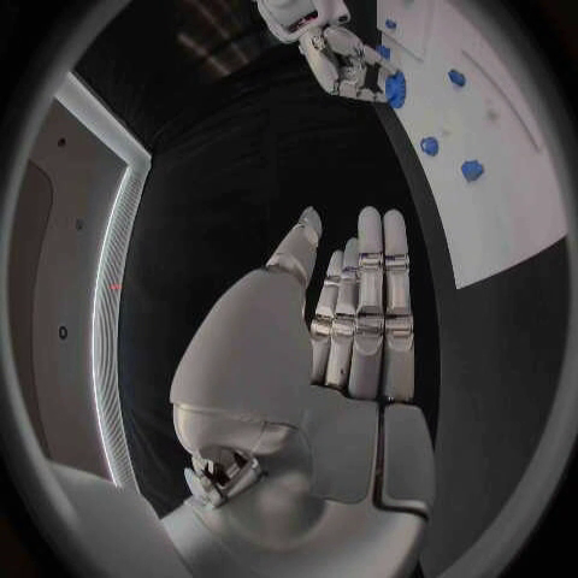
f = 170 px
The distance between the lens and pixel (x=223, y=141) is 0.901 m.
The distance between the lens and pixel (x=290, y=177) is 0.731 m.
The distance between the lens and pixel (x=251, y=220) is 0.733 m.
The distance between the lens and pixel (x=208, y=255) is 0.751 m.
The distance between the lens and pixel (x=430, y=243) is 0.211 m.
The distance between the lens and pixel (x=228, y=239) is 0.745 m.
